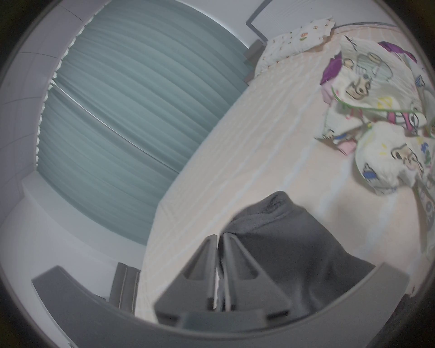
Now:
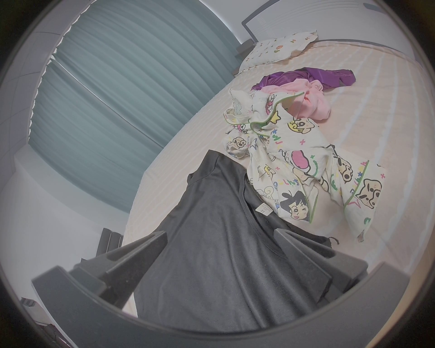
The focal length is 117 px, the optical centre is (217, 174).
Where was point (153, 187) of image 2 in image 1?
[170, 232]
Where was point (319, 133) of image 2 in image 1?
out of view
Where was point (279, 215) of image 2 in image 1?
out of view
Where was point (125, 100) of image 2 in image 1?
[130, 122]
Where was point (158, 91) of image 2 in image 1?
[166, 109]
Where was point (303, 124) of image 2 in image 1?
out of view
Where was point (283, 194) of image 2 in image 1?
out of view
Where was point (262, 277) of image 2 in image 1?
out of view
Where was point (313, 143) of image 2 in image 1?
out of view
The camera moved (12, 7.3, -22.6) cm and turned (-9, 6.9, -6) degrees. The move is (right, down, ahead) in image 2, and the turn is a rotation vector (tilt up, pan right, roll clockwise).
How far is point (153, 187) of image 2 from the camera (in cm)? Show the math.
Match in image 1: (170, 232)
Lens distortion: too large to triangulate
Depth by eye ≈ 68.1 cm
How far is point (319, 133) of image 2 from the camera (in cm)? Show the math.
Match in image 1: out of view, so can't triangulate
Depth by eye ≈ 11.8 cm
